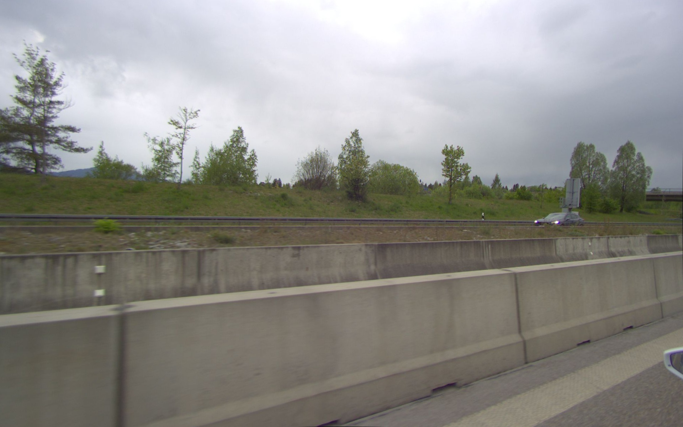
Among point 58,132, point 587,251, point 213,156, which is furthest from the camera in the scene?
point 213,156

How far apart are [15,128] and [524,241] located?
31061 millimetres

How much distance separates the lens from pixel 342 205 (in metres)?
31.7

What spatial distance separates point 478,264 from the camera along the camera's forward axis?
352 inches

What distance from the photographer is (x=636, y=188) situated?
71541mm

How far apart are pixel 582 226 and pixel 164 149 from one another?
3201 cm

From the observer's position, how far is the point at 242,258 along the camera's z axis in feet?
19.5

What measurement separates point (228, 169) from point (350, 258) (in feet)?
89.4

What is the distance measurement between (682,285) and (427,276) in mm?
4425

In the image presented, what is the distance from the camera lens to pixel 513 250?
993 centimetres

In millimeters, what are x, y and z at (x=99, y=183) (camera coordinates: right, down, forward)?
(-16342, -2090, 23405)

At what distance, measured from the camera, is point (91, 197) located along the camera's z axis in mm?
21262

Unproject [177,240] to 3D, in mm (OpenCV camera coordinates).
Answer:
(-2952, 416, 6204)

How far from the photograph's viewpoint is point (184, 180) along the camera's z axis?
27086mm

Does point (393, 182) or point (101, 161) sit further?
point (393, 182)

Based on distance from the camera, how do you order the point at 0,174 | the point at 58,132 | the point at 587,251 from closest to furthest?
the point at 587,251, the point at 0,174, the point at 58,132

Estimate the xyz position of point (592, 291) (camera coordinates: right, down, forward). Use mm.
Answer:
(3202, 937, 4506)

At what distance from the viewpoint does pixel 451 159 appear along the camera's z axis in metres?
40.6

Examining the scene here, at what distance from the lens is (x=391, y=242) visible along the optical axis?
26.2 feet

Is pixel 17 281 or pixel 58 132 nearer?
pixel 17 281

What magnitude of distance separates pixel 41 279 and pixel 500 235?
410 inches

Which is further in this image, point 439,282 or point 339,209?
point 339,209

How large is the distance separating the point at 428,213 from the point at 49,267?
33304 millimetres
